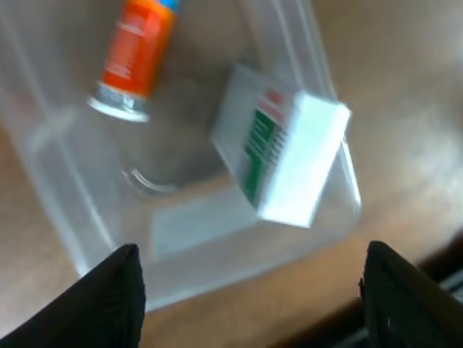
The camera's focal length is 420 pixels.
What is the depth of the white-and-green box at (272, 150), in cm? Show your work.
Real size ≈ 5.1 cm
Endpoints: (252, 206), (295, 88)
Apparent size = sqrt((295 - 252)^2 + (206 - 88)^2) = 126 px
Depth = focal length * real size / apparent size = 420 * 5.1 / 126 = 17.0 cm
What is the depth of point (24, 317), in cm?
28.6
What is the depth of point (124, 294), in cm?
8.1
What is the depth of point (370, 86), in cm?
29.2
